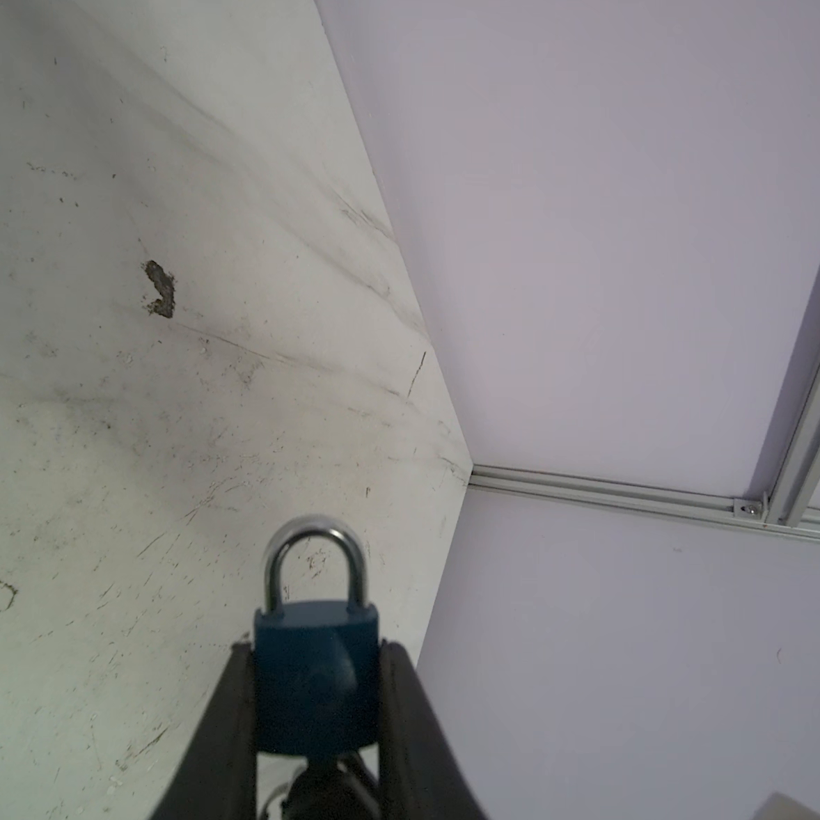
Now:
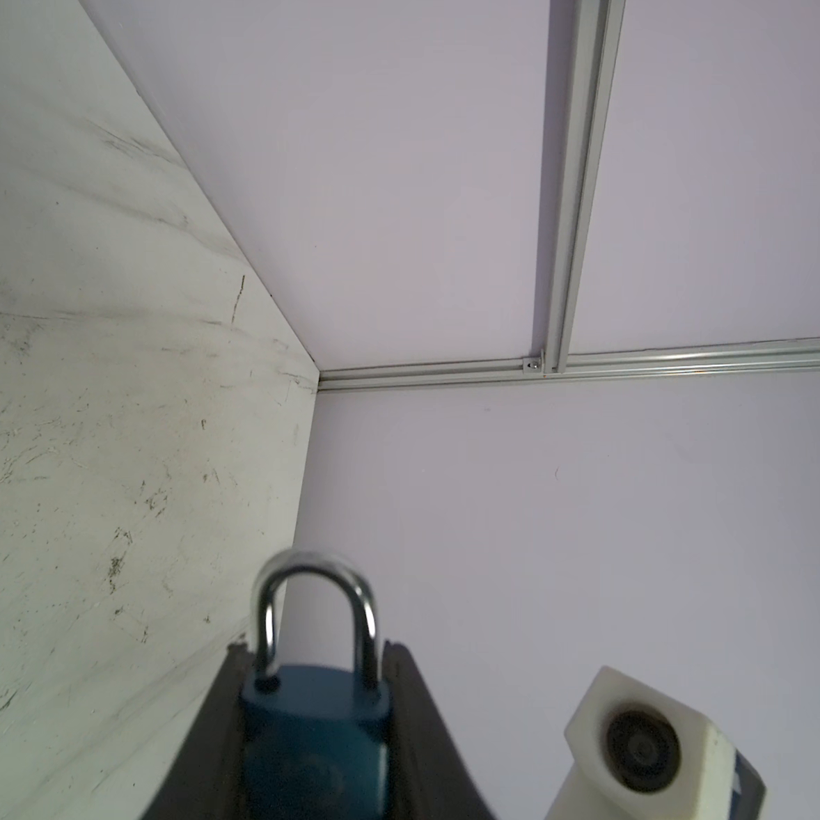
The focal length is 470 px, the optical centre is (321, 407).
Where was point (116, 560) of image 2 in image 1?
hidden
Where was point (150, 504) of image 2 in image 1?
[310, 562]
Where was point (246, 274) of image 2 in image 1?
[427, 351]
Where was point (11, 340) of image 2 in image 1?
[239, 372]
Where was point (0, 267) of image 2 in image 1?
[246, 305]
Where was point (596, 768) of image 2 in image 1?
moved
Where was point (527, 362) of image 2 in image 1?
[741, 504]
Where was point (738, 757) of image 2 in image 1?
moved
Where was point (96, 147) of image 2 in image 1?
[334, 214]
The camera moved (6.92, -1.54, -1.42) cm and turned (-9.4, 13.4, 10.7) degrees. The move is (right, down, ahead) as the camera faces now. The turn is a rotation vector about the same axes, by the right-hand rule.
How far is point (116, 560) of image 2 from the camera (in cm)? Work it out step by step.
Same point in image 1: hidden, so can't triangulate
Depth by eye ≈ 39.9 cm
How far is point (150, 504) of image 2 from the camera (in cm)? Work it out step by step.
Same point in image 1: (310, 562)
Lens distortion: small, but non-square pixels can throw off triangulation
Depth by eye ≈ 43.9 cm
